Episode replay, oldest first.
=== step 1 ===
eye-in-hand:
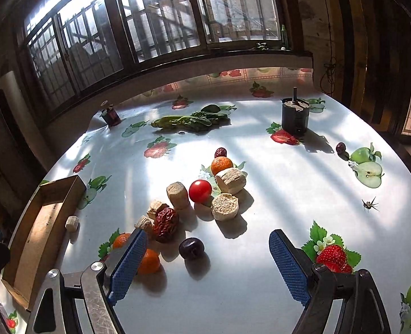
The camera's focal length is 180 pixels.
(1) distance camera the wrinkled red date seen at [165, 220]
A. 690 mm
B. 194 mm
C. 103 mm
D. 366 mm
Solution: B.
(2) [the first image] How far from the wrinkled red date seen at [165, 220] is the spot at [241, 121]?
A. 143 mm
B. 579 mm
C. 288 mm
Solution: C.
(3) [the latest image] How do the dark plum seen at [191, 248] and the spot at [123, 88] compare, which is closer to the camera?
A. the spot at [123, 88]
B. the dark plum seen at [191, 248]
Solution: B.
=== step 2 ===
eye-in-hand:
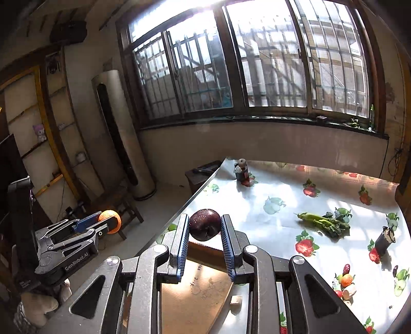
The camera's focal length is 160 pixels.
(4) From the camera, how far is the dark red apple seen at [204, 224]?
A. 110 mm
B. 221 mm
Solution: A.
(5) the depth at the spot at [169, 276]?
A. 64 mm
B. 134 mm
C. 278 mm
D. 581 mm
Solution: A.
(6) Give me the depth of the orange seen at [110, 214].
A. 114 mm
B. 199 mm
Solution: B.
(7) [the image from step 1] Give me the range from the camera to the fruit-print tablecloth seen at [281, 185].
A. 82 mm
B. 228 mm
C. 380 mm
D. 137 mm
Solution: B.
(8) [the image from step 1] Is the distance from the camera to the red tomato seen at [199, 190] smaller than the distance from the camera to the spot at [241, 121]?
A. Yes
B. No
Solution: A.
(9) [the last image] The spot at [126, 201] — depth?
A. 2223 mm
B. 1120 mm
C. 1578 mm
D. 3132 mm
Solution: C.
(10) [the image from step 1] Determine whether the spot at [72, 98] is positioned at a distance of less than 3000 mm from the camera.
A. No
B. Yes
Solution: B.
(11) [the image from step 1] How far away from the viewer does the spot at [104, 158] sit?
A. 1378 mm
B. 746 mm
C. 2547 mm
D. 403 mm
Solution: D.
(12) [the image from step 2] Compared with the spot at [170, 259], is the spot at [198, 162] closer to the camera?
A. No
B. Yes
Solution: A.
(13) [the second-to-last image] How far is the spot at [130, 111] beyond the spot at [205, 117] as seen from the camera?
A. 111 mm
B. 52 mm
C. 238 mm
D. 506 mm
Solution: C.
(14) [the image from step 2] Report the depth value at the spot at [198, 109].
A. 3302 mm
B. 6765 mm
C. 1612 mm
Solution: C.
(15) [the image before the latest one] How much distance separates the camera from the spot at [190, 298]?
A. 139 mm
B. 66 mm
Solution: A.
